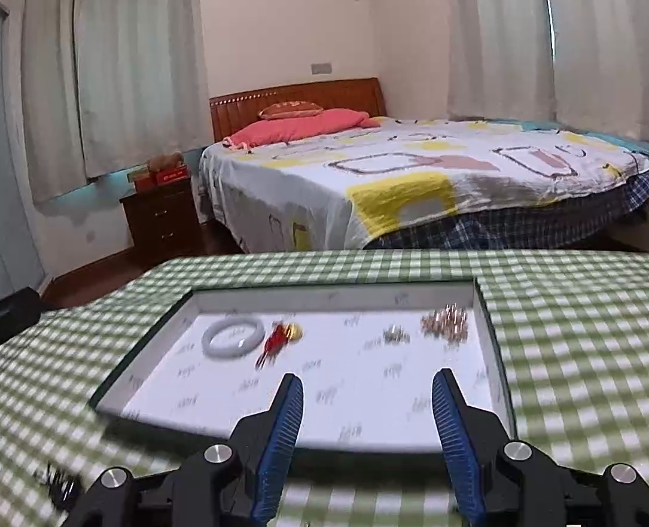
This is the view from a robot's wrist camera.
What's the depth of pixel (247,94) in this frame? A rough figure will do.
237 centimetres.
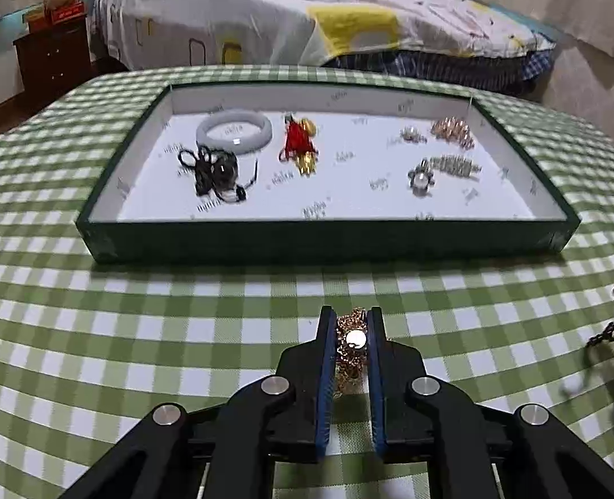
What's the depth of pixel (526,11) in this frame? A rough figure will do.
109 centimetres.
